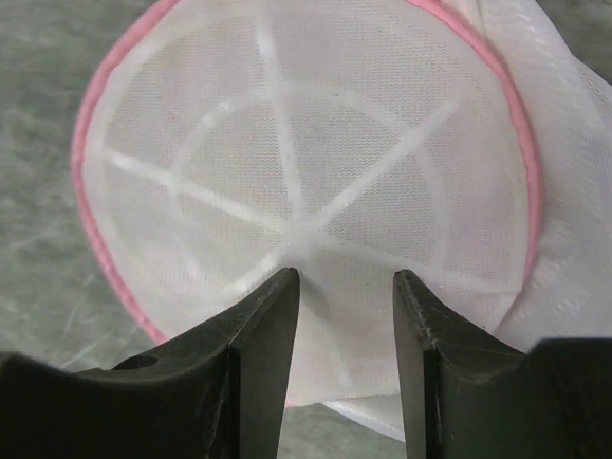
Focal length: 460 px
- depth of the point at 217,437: 72 millimetres
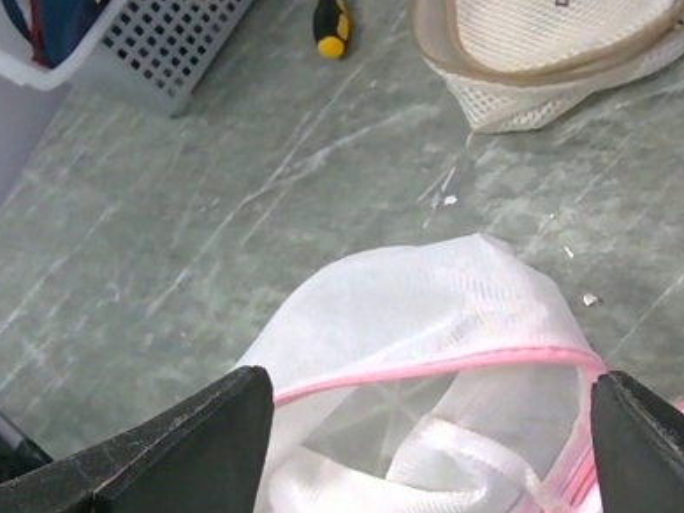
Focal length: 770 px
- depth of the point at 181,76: 634 millimetres
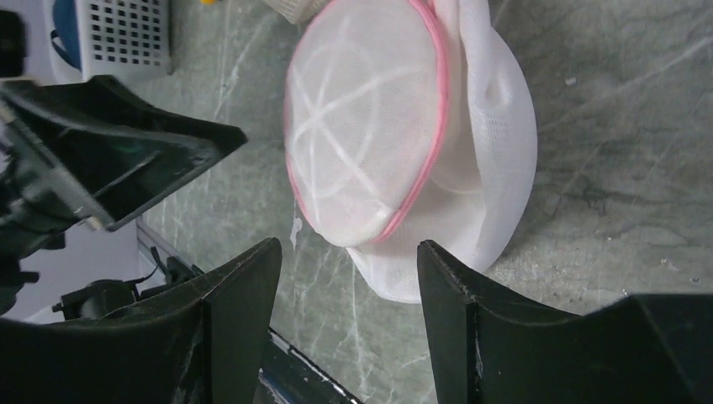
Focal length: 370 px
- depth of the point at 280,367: 385 millimetres
